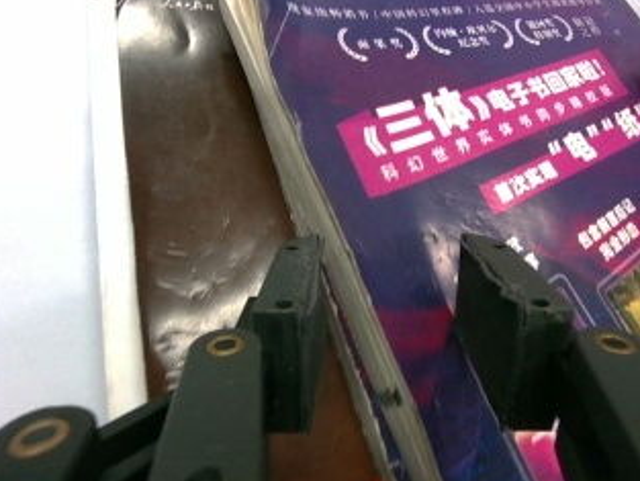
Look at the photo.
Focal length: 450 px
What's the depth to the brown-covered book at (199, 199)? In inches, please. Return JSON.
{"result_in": 5.0}
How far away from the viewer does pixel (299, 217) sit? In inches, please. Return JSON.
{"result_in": 4.3}
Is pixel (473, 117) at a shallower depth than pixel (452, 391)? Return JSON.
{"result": false}
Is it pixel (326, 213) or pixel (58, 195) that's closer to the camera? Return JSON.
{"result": "pixel (326, 213)"}
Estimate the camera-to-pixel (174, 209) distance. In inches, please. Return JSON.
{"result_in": 4.9}
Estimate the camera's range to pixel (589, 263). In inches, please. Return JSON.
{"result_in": 4.9}
